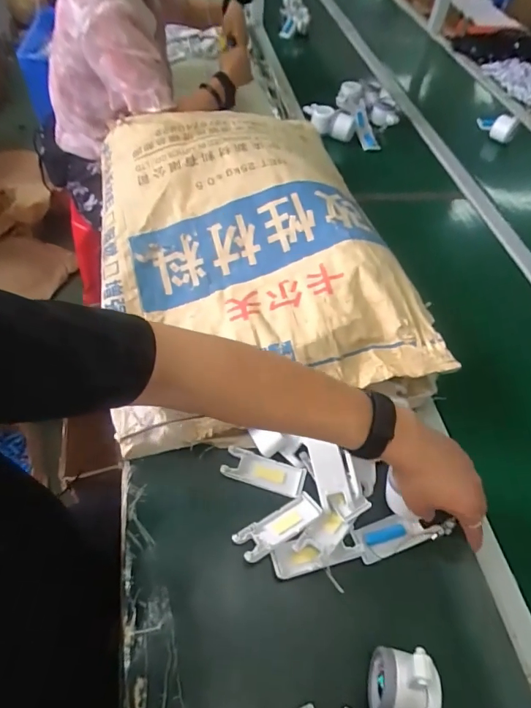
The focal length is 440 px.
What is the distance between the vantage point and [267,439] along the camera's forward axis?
0.581 m

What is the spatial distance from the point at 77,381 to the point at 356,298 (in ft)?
1.305

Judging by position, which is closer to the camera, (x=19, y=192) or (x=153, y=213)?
(x=153, y=213)

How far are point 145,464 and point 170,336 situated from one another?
26.7 centimetres

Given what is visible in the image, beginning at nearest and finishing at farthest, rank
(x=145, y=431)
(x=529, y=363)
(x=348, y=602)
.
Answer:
(x=348, y=602) < (x=145, y=431) < (x=529, y=363)

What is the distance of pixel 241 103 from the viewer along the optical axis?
1236 millimetres

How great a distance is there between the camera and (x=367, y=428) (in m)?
0.398

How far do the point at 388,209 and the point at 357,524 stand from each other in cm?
73.4

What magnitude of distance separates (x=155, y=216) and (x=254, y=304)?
10.72 inches

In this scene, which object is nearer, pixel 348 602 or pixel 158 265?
pixel 348 602

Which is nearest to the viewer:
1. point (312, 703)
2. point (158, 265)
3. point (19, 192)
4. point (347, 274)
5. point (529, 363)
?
point (312, 703)

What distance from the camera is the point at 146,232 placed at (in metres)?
0.756

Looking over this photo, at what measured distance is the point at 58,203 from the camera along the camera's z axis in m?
2.094

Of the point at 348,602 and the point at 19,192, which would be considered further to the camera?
the point at 19,192

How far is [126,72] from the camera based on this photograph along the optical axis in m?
1.036

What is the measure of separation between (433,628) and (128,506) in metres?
0.370

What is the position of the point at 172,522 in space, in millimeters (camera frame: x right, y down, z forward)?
(-113, 205, 528)

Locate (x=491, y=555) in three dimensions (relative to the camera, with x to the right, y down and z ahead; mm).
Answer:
(258, 229, 496)

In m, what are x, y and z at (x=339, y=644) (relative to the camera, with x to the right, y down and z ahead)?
(0.079, 0.308, 0.461)

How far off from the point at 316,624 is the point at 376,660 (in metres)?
0.068

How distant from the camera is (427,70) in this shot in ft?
7.097

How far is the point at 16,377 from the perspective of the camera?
12.64 inches

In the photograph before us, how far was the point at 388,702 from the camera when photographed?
1.320 feet
